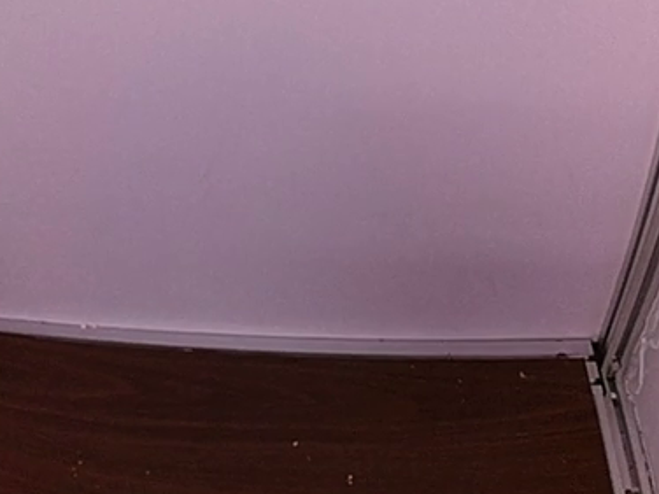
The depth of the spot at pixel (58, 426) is 51.5 centimetres.
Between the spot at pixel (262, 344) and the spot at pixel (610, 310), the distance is 34.5 centimetres.
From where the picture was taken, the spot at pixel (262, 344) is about 58.2 centimetres away.
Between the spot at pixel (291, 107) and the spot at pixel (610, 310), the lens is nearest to the spot at pixel (291, 107).
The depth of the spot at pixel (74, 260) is 56.8 centimetres.
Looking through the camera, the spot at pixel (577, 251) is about 49.3 centimetres away.
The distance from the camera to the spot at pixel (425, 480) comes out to 45.3 centimetres.
